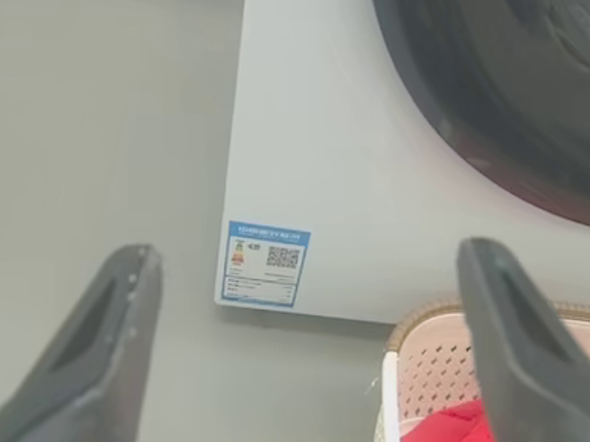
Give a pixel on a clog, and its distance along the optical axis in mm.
I can't tell, because I don't see any clog.
Find a blue sticker and give the pixel.
[262, 262]
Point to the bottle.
I can't tell, because I don't see any bottle.
